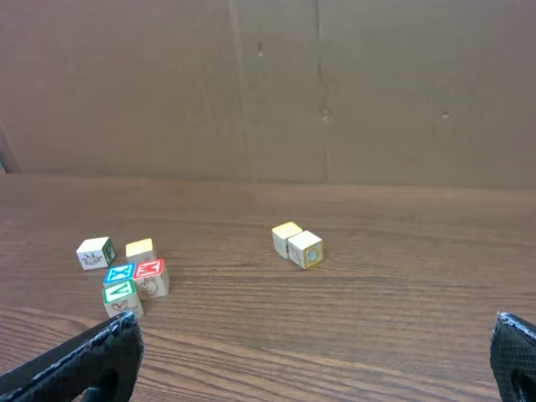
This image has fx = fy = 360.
[request] Suppose a detector swapped the horizontal pixel positions of the small red-framed wooden cube at (152, 280) and the whitish block at (306, 245), with x growing rightward. Would the x-value it gives the whitish block at (306, 245) be too small or too large?
[reply] Too small
[request] If a scanner moves across this frame right to left, which of the small red-framed wooden cube at (152, 280) or the whitish block at (306, 245) gets scanned earlier?
[reply] The whitish block
